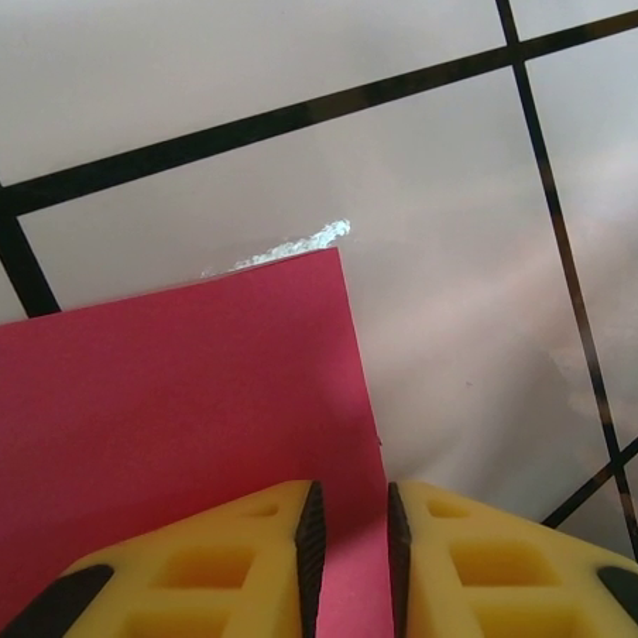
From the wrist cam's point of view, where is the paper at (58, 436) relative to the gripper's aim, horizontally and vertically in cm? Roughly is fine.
left: 4 centimetres, up: 2 centimetres
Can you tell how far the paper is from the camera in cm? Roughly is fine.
7 centimetres
